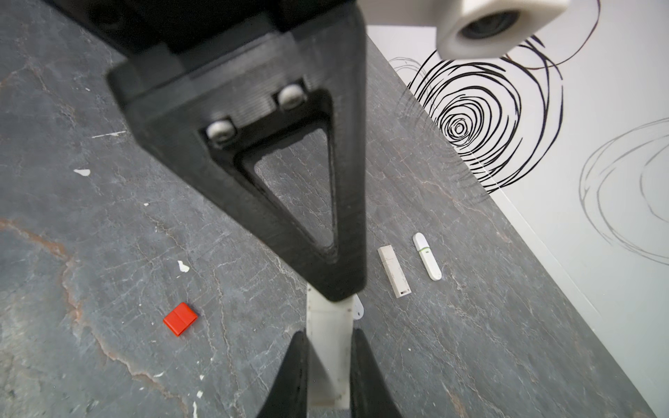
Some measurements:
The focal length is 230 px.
far object the point at 445,200 vs the point at 428,64 = The point at 428,64
camera-to-point at 456,218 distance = 0.38m
farther target (the point at 390,148, the point at 350,61) = The point at 390,148
depth at the point at 550,312 = 0.36m
real distance the point at 86,311 to the point at 350,61 = 0.23m
camera range to the point at 86,311 = 0.16m
